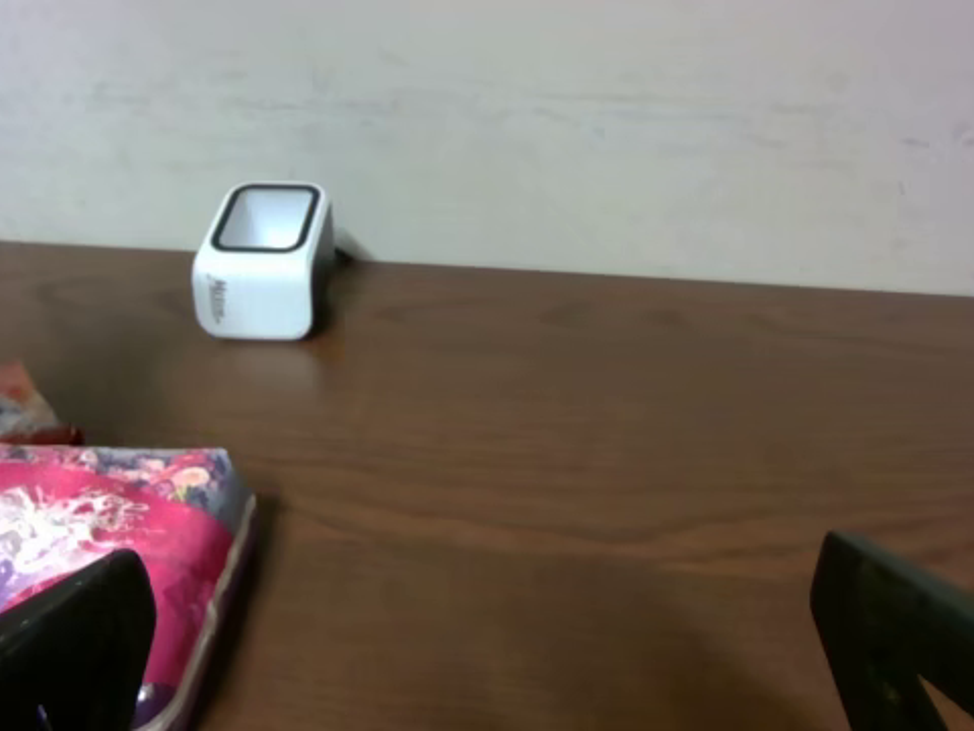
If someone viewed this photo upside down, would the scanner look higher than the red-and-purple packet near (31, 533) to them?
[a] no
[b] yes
a
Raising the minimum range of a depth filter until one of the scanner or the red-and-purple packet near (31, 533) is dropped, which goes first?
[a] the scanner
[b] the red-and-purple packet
b
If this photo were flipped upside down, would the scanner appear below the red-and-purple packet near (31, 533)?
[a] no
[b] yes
b
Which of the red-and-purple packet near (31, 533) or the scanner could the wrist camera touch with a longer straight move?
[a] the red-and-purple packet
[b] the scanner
b
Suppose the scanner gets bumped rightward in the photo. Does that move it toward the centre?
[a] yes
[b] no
a
